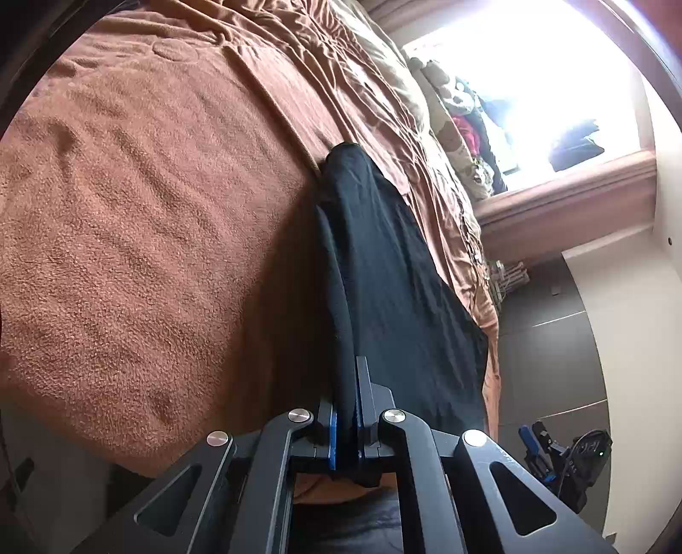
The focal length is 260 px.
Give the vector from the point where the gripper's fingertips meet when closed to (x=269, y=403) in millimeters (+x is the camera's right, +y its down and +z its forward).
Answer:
(-42, 29, 8)

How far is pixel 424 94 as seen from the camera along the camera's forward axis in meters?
1.181

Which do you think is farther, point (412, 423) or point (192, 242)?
point (192, 242)

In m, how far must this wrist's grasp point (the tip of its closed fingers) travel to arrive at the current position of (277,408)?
0.052

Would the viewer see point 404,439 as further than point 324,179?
No

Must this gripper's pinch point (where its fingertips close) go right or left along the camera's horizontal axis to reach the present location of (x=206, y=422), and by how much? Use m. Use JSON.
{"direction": "left", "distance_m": 0.066}

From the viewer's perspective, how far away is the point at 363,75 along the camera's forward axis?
0.572m

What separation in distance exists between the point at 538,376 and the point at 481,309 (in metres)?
1.192

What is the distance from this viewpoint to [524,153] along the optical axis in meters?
1.716

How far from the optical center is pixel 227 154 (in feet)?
0.536

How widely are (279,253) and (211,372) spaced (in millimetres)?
97

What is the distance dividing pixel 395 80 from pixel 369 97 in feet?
1.396

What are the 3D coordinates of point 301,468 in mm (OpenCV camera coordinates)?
(-12, 53, 66)

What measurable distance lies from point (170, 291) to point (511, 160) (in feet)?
9.061

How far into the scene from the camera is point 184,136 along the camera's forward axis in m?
0.133

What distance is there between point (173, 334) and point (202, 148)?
0.430 ft

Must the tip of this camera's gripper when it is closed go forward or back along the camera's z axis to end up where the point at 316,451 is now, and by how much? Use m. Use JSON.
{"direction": "back", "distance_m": 0.063}

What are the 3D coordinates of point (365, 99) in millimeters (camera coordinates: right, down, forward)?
(49, -421, 448)

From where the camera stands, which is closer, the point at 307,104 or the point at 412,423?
the point at 412,423

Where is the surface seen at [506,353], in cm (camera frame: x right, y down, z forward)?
(121.5, 44.0, 162.6)

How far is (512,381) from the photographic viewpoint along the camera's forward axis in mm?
1476

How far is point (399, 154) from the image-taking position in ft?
1.699

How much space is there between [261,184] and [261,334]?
11.6 cm

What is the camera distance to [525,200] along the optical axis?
138.8 cm

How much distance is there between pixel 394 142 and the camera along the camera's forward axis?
0.508 metres

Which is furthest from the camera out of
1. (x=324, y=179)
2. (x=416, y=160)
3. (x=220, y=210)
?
(x=416, y=160)

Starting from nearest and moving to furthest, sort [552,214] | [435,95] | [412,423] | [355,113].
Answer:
1. [412,423]
2. [355,113]
3. [435,95]
4. [552,214]
